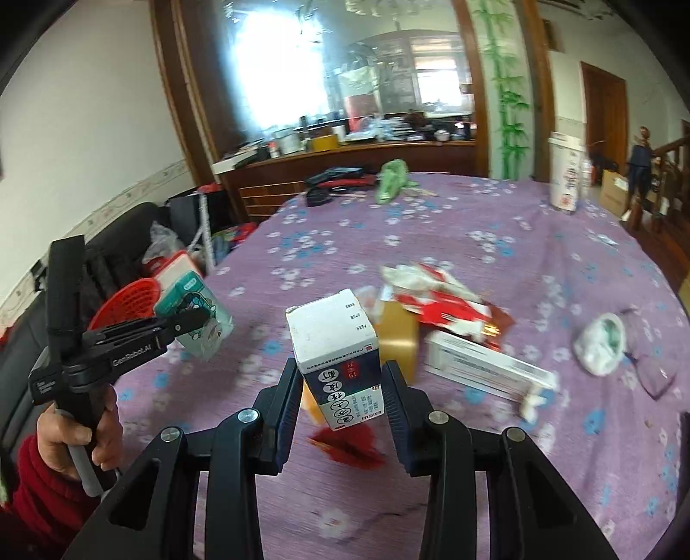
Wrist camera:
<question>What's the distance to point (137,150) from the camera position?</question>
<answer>Looks like 105.6 cm.</answer>
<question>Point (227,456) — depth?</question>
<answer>6.0 cm from the camera.</answer>
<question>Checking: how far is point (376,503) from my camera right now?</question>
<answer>Maybe 15.3 cm.</answer>
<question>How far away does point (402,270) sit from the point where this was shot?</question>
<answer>It's about 27.1 cm away.</answer>
